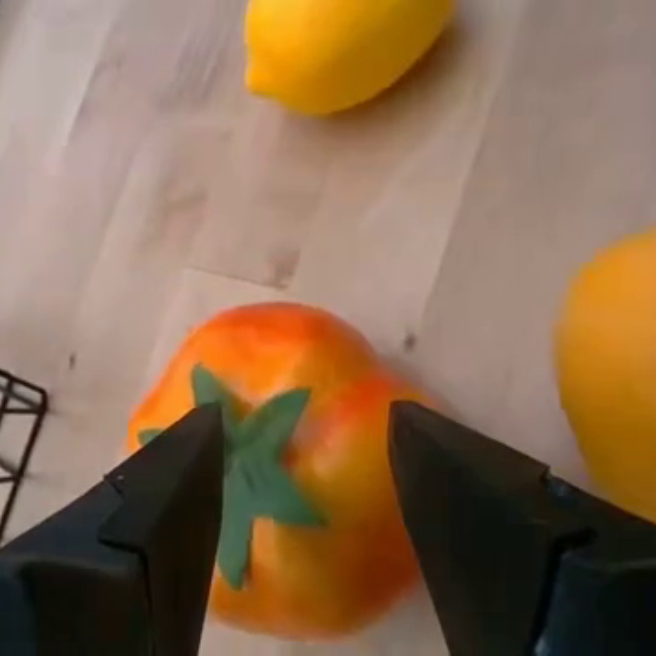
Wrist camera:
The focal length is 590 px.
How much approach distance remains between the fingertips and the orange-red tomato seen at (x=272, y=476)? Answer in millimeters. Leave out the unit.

6

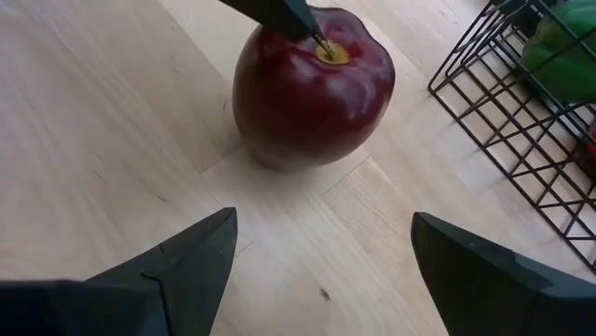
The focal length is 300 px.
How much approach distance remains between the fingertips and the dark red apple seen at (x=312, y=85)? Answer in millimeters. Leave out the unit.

19

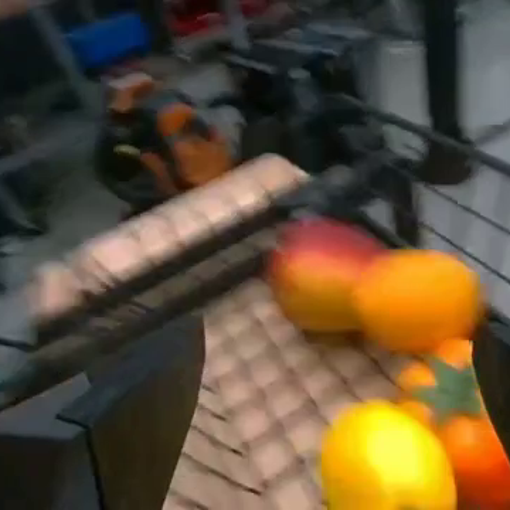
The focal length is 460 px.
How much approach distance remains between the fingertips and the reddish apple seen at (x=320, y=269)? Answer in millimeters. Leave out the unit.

174

